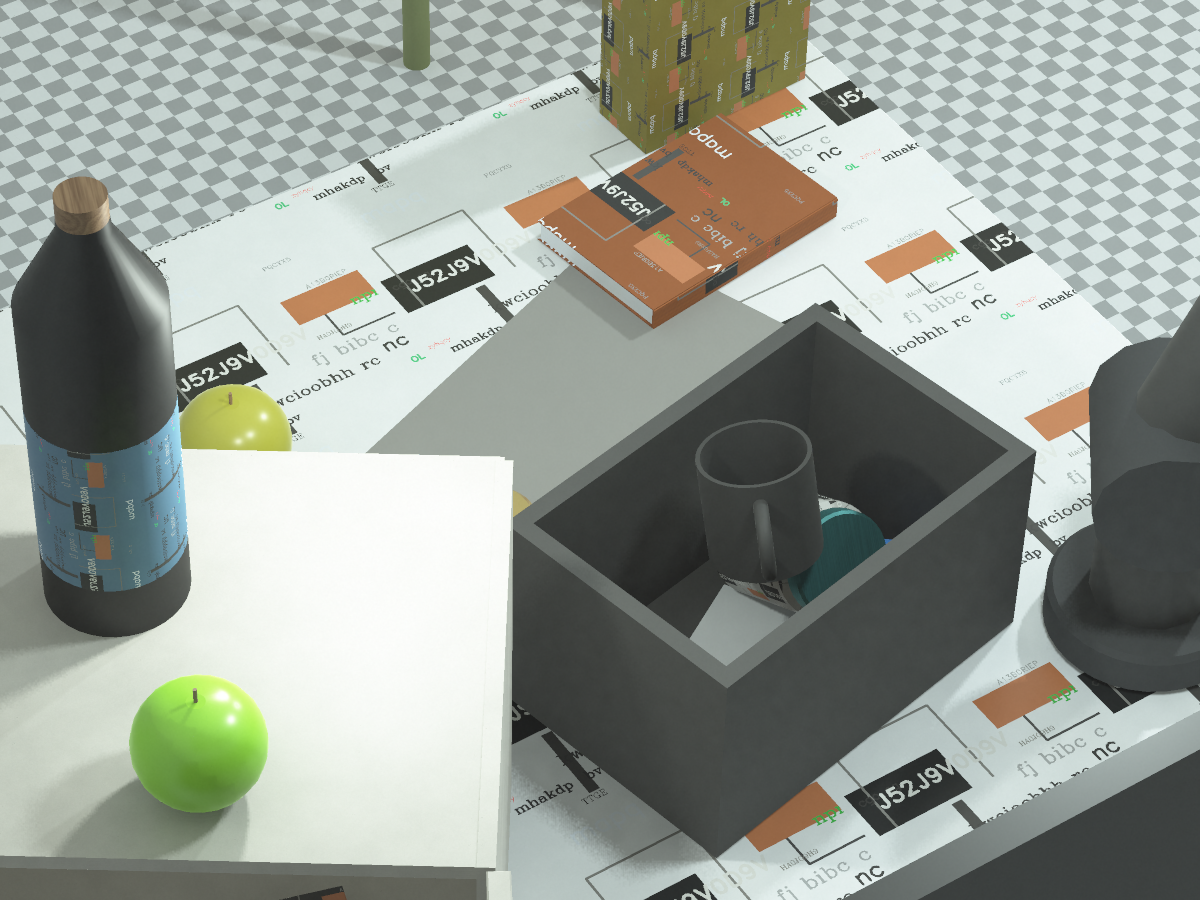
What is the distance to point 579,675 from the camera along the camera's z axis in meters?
2.698

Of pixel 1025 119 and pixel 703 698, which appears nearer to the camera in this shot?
pixel 703 698

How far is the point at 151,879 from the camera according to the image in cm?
265.8

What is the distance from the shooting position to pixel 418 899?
2.650 meters

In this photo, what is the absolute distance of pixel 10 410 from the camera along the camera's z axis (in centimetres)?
297.1

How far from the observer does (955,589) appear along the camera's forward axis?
2.744m

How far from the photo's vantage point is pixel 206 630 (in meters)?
2.414

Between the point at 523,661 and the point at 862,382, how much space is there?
0.999ft

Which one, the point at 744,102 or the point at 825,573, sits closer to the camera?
the point at 825,573

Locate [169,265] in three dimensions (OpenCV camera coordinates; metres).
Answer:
(-0.325, -0.139, 3.083)

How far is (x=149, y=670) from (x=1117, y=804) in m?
0.637

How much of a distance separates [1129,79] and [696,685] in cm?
177.9

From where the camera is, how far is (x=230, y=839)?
7.557 ft

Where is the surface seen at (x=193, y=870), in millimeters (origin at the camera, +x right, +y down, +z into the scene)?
(-229, 237, 2299)

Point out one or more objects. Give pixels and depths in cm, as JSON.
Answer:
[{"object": "bottle", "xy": [101, 422], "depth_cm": 228.1}, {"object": "book", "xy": [687, 220], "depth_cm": 309.8}]

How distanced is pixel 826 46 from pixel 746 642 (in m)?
1.544

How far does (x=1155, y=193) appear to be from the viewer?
409.8cm

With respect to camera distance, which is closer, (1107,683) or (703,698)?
(703,698)
